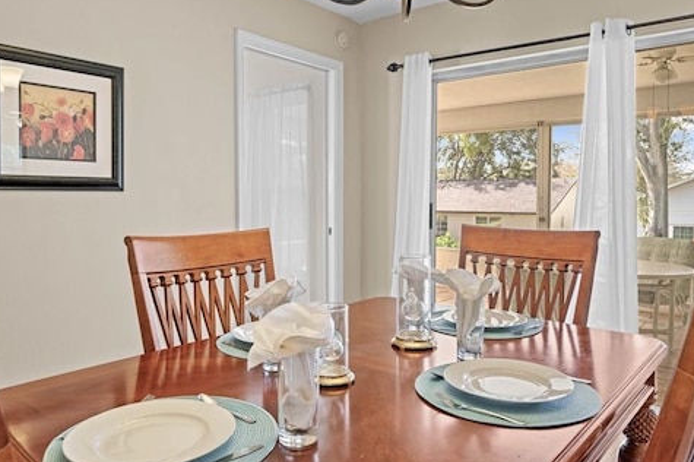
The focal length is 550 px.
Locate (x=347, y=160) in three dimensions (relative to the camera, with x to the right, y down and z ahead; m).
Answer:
(0.00, -0.50, 3.83)

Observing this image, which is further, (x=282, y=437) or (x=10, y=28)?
(x=10, y=28)

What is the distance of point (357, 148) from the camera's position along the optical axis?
3.89 metres

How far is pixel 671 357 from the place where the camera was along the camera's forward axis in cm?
294

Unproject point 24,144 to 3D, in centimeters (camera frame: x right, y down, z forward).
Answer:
(-129, -35, 213)

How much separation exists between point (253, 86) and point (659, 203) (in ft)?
9.26

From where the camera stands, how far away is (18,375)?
84.5 inches

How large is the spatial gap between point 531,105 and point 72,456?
3.13 metres

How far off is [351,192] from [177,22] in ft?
5.45

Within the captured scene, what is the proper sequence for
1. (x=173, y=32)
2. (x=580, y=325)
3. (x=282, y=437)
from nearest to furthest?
1. (x=282, y=437)
2. (x=580, y=325)
3. (x=173, y=32)

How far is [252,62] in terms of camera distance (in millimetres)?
3996

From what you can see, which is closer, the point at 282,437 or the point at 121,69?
the point at 282,437

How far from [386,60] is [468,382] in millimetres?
3007

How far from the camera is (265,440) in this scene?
88 centimetres

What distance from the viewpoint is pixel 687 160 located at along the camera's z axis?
2.80 meters

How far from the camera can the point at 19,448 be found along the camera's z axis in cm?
85

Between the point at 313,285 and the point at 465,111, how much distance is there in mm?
1600

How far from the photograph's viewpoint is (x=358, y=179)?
391 cm

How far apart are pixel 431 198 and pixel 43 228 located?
2.32 m

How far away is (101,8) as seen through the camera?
238cm

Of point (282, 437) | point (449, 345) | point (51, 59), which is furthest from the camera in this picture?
point (51, 59)

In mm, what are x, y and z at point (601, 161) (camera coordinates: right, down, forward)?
(1303, -357, 2828)
